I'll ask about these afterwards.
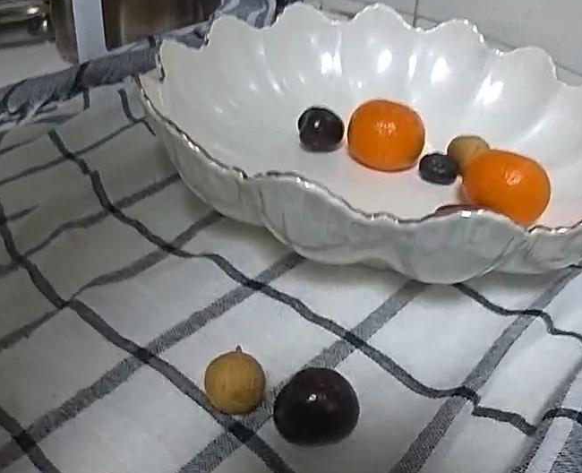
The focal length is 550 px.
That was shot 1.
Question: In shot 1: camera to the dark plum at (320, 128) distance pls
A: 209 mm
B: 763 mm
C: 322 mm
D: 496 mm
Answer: C

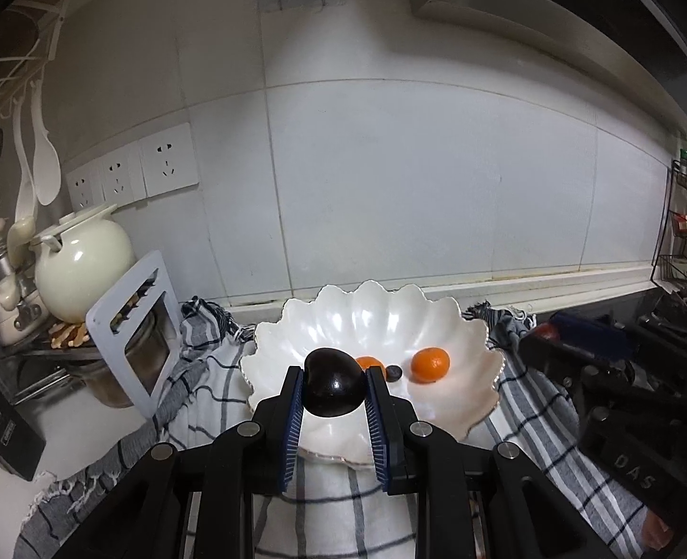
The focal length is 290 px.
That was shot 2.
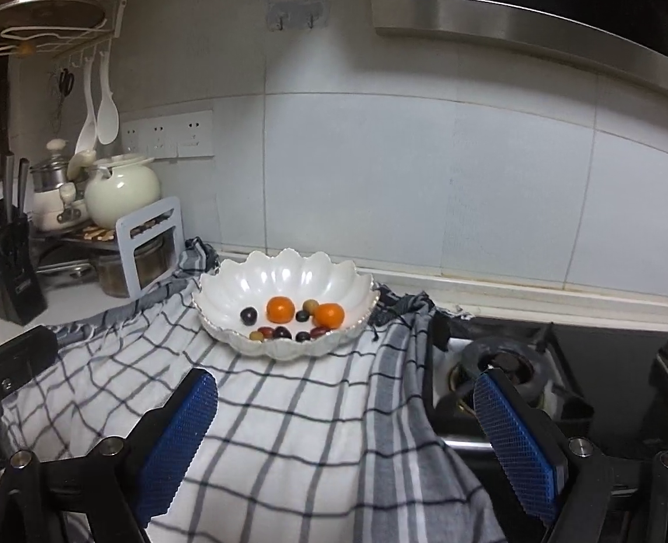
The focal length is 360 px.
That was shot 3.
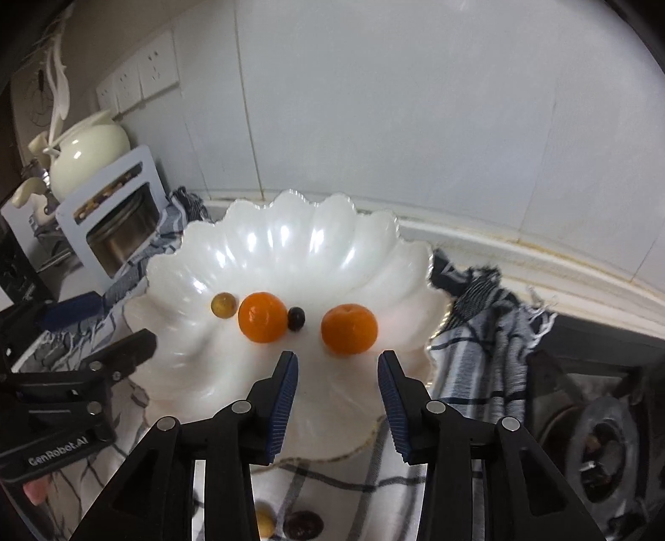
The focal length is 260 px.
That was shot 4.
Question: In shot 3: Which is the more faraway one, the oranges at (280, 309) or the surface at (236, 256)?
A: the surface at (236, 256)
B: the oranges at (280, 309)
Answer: A

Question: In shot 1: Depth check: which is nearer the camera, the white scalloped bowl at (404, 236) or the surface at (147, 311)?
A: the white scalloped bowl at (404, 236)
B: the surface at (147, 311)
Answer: A

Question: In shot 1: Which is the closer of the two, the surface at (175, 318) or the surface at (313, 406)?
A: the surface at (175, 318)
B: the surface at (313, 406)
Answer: B

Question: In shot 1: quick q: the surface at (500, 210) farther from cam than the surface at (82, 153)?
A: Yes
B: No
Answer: B

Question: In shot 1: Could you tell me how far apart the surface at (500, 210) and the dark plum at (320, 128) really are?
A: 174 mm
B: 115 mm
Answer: B

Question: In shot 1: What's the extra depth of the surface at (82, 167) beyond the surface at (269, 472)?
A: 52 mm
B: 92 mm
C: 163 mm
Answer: C

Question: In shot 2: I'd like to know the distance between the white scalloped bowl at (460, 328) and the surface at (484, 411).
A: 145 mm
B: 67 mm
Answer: A

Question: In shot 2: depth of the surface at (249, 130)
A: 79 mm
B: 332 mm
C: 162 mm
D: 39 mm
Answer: B

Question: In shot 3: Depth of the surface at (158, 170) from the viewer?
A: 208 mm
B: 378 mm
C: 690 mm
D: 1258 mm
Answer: C

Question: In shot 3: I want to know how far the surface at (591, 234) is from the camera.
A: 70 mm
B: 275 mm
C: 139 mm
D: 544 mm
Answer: D

